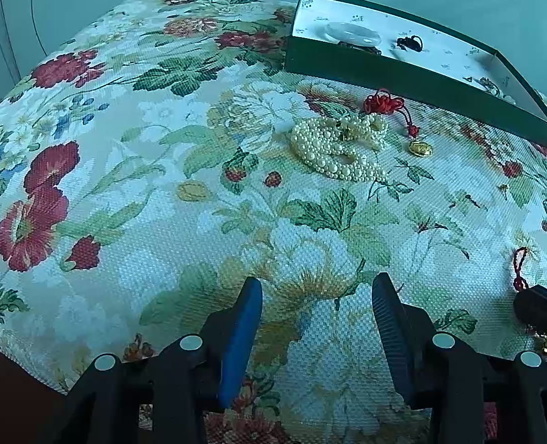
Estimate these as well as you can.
Looking through the camera, the spot at pixel (163,35) is about 281 mm away.
The camera sees the spot at pixel (364,403) at a depth of 113 mm.
Given the spot at pixel (119,171) and the spot at pixel (504,378), the farther one from the lens is the spot at pixel (119,171).
The photo places the spot at pixel (93,230) at a depth of 149 mm.
Out of the spot at pixel (92,325) and the spot at pixel (377,235), the one further from the camera is the spot at pixel (377,235).
The vector from the spot at pixel (92,325) to the spot at pixel (163,35) has a length of 305 mm.
